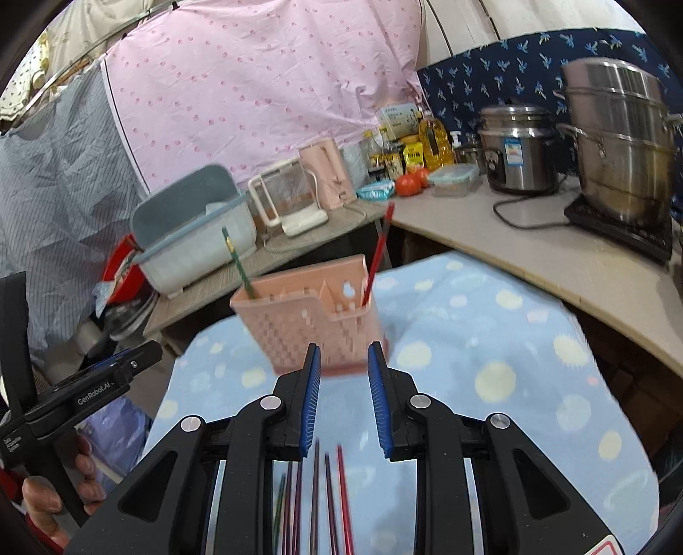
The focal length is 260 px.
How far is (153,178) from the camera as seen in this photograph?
73.7 cm

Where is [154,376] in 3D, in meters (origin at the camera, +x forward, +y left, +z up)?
(0.699, 0.648, -0.305)

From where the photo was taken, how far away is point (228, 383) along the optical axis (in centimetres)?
41.9

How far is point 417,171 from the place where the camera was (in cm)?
86.8

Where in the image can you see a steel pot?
[619,144]

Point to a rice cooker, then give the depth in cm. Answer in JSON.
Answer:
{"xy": [516, 153], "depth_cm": 52.9}

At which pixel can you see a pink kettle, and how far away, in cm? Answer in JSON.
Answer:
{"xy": [328, 175], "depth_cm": 82.5}

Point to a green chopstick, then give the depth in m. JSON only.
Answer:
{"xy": [238, 264], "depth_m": 0.382}

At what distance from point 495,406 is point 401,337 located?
0.183 metres

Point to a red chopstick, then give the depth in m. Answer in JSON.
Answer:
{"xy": [378, 256], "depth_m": 0.318}

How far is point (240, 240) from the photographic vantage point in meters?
0.730

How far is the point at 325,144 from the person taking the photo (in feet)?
2.469

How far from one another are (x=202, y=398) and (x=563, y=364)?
0.571 metres

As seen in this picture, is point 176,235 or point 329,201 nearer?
point 176,235

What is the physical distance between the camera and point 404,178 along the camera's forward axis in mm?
836

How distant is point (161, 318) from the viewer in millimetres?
627

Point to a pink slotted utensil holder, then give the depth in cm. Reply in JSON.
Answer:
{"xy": [316, 316], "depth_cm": 31.6}

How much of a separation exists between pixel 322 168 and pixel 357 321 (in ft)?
2.161

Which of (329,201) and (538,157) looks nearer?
(538,157)

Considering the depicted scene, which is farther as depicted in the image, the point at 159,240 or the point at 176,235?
the point at 159,240

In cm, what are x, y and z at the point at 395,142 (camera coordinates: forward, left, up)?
(103.2, -22.8, 64.1)

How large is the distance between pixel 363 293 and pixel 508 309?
0.240 meters

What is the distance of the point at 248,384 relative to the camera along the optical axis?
0.405m
